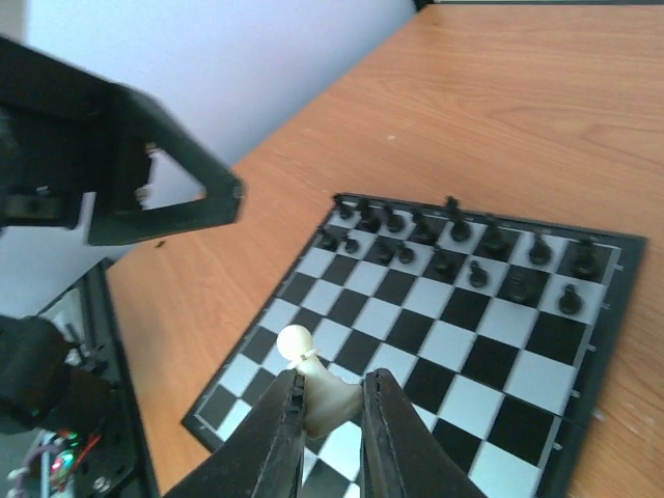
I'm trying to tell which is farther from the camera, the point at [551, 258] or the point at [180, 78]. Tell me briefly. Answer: The point at [180, 78] sits farther back.
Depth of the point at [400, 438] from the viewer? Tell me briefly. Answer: It's 2.4 inches away.
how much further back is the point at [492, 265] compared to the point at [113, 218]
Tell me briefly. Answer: Around 6.0 inches, I think.
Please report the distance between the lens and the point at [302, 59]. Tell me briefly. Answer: Depth: 27.2 inches.
